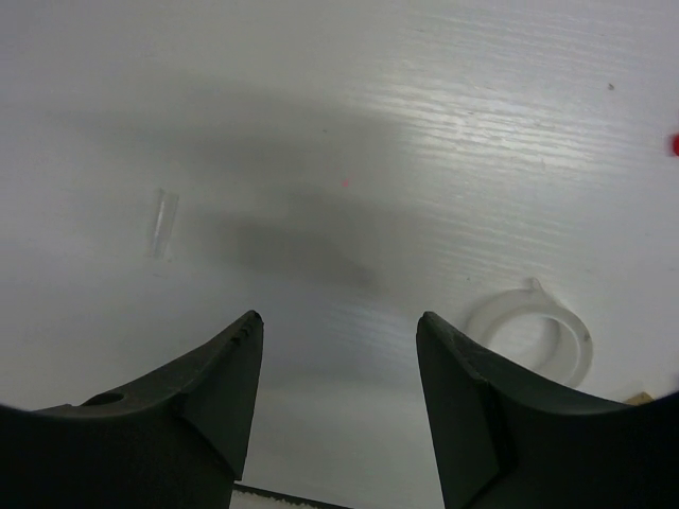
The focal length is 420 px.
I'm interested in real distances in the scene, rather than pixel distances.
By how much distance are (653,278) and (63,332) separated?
0.941 ft

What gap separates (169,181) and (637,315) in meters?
0.223

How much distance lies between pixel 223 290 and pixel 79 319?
0.079 m

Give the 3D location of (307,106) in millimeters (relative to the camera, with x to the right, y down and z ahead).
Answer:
(-16, -64, 177)

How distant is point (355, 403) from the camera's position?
212mm

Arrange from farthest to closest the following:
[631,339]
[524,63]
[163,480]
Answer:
[631,339] → [524,63] → [163,480]

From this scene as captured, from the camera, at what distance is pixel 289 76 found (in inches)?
6.87

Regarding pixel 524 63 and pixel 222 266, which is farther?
pixel 222 266

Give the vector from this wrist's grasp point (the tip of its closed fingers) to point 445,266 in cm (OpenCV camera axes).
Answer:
(4.8, -1.9, 4.2)

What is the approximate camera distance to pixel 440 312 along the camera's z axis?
19.6 centimetres

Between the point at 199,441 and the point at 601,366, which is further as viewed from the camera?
the point at 601,366

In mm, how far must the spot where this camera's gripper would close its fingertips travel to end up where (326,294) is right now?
50

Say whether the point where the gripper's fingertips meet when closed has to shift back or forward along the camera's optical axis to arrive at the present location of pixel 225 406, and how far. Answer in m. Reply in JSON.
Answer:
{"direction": "back", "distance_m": 0.048}

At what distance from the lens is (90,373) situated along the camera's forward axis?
0.219 m

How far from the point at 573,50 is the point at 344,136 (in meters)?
0.097

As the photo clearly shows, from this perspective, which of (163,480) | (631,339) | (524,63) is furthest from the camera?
(631,339)

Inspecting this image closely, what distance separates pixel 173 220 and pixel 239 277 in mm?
40

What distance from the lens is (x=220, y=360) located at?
0.098 m

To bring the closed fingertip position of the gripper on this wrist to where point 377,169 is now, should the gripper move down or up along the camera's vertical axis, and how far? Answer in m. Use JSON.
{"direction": "up", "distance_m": 0.062}

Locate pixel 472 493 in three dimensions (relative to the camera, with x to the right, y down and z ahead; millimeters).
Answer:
(27, 49, 86)

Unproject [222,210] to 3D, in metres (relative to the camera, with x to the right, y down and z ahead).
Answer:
(-0.056, -0.022, 0.191)

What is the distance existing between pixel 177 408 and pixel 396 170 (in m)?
0.136

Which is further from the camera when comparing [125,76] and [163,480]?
[125,76]

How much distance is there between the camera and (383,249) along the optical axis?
190mm

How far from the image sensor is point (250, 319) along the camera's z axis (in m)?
0.134

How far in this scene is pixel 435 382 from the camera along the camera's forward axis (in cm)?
11.9

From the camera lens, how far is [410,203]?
7.25 inches
